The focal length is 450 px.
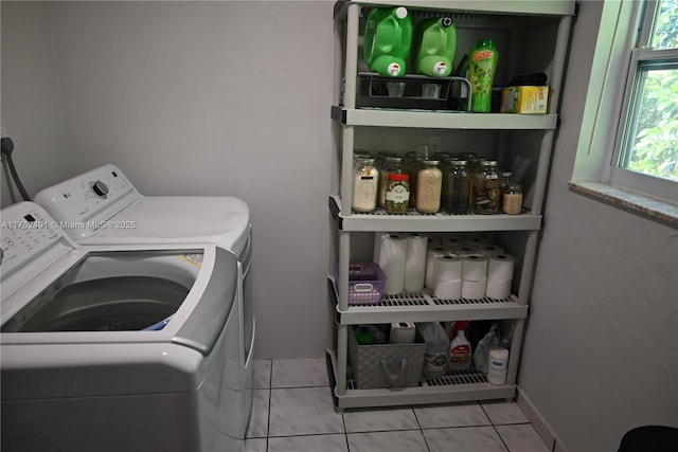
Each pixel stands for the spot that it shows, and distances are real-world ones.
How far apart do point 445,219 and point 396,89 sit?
1.82 feet

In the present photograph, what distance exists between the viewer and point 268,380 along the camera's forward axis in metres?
2.23

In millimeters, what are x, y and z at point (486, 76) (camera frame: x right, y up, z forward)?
(583, 589, 1787)

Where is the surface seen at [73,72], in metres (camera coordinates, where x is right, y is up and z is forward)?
(-1.11, 0.64, 1.90)

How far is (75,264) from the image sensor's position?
51.1 inches

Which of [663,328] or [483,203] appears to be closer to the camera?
[663,328]

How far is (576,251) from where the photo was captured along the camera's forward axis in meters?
1.72

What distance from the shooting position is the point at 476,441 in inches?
74.9

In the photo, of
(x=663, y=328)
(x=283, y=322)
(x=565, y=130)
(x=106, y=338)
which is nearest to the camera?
(x=106, y=338)

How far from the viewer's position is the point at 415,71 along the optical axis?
6.15ft

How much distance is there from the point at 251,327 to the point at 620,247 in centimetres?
142

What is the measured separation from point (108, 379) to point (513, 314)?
166 centimetres

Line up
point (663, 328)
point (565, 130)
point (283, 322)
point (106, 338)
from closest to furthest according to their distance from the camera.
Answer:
point (106, 338)
point (663, 328)
point (565, 130)
point (283, 322)

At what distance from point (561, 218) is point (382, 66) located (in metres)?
0.93

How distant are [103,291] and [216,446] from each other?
1.87 ft

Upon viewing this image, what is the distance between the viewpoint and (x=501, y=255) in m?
2.07

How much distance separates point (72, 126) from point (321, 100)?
3.56 feet

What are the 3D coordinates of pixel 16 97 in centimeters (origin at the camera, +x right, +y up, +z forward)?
(-113, 45, 159)

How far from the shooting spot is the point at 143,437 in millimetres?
943

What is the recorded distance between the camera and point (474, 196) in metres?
1.97

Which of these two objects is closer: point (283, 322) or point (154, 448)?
point (154, 448)

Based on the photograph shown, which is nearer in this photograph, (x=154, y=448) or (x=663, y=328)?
(x=154, y=448)

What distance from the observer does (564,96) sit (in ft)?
5.86
